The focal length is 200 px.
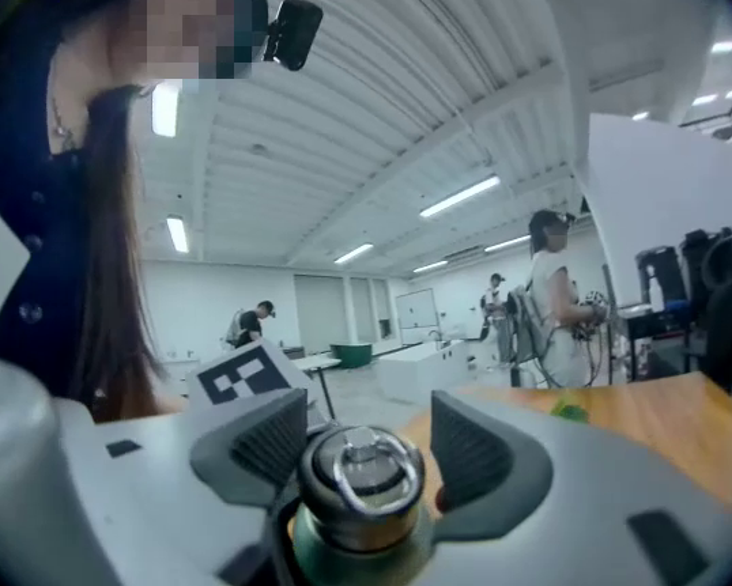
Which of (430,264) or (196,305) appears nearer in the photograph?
(196,305)

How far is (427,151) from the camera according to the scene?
1693 mm

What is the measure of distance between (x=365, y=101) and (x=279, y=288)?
13.046 feet

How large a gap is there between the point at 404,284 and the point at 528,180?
3.892m

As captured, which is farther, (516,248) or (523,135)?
(516,248)

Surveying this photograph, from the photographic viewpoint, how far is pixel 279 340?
416.2 centimetres

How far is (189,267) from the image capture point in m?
3.358

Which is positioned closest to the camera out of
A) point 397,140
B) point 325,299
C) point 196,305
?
point 397,140

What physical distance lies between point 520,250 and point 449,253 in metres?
1.774

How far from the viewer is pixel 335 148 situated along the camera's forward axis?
171.1 centimetres

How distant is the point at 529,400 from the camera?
54.3 centimetres

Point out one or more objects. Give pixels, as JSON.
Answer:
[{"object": "steel lid", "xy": [362, 471]}]

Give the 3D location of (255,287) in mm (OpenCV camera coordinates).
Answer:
(-2386, -108, 4113)

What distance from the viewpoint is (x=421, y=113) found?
140.6 cm

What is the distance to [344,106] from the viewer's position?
1.259m

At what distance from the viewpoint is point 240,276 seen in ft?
12.989

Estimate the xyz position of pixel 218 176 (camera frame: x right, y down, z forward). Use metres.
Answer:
(-1.552, -1.219, 1.701)

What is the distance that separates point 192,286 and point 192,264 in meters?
0.454
